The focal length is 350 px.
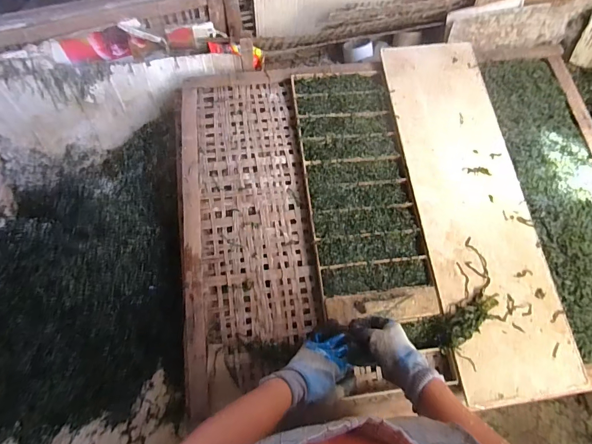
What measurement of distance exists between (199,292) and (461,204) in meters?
0.57

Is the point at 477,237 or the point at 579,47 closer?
the point at 477,237

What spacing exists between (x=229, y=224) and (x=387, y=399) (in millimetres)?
455

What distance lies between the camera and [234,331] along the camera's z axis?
2.213ft

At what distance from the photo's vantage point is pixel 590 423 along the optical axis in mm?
1301

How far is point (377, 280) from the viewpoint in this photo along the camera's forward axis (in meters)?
0.71

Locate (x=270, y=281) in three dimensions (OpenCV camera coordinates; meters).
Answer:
(-0.051, 0.118, 0.706)

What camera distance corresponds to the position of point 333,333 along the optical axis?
66.2 cm

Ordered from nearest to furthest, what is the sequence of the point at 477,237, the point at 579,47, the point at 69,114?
1. the point at 477,237
2. the point at 69,114
3. the point at 579,47

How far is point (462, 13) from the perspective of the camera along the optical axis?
0.90 m

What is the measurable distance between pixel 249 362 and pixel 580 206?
0.78 metres

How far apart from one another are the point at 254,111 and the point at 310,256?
1.244 feet

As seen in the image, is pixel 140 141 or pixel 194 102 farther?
pixel 140 141

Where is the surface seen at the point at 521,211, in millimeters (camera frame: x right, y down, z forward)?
(484, -23, 754)

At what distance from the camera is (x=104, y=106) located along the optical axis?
3.047ft

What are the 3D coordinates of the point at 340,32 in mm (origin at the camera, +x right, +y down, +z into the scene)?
(119, -507, 942)

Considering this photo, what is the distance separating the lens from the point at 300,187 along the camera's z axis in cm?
78.3

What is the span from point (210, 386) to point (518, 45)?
1160 mm

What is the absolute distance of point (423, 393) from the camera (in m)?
0.48

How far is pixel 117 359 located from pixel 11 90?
70.1 cm

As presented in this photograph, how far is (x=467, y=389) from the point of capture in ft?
2.10

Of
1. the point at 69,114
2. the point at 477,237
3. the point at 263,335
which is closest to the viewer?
the point at 263,335

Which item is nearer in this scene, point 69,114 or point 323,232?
point 323,232
